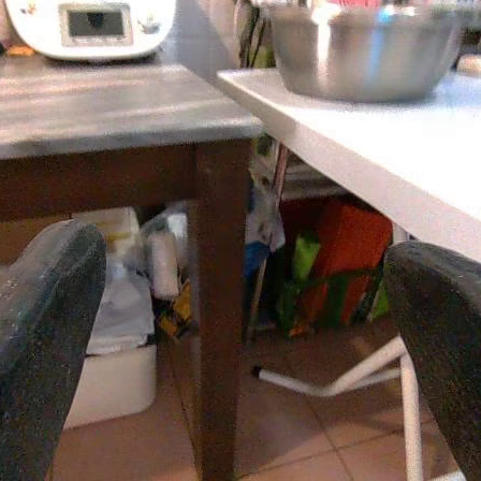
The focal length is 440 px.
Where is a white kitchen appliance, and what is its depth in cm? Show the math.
Position in the image: (119, 18)
Edge pixels: (9, 13), (174, 13)
Apparent span = 174 - 9 = 165 px
Physical span ≈ 27.4 cm
Distance from the camera = focal length * physical span / apparent span = 440 * 27.4 / 165 = 73.1 cm
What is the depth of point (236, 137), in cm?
46.1
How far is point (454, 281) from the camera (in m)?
0.08
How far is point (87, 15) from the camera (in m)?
0.74
